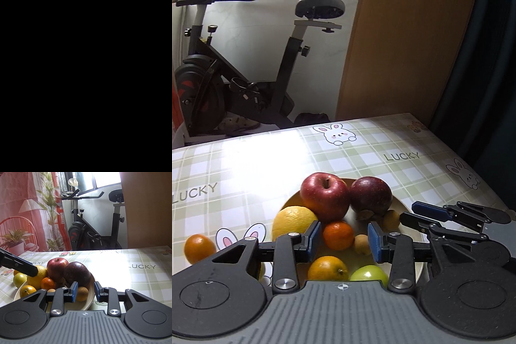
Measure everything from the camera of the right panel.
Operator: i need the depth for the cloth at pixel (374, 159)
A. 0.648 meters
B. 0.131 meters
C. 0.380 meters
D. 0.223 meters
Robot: C
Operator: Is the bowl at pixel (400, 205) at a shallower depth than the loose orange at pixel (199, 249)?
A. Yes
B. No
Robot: B
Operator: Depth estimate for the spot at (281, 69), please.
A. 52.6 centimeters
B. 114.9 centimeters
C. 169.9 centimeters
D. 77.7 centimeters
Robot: D
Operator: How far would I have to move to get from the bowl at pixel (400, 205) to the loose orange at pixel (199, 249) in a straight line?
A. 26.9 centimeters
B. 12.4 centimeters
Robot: A
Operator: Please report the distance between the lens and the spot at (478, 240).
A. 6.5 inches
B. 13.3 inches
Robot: A
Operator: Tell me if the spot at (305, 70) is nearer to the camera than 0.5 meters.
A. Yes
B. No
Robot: B
